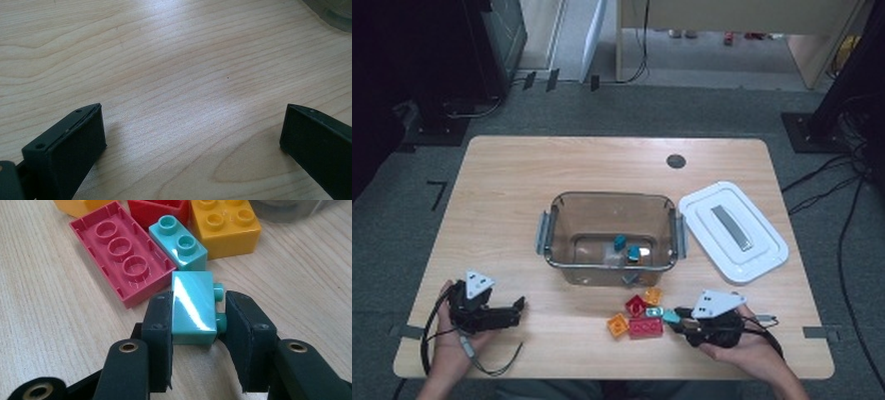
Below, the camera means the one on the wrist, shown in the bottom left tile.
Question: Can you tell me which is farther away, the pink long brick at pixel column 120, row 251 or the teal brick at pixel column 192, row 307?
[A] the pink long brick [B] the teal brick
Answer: A

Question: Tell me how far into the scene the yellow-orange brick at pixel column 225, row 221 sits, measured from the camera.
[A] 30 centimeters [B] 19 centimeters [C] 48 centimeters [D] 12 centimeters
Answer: D

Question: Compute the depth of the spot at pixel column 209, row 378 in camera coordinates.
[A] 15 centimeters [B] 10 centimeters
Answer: B

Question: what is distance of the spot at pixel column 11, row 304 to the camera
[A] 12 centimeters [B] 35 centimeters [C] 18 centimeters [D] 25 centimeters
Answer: A

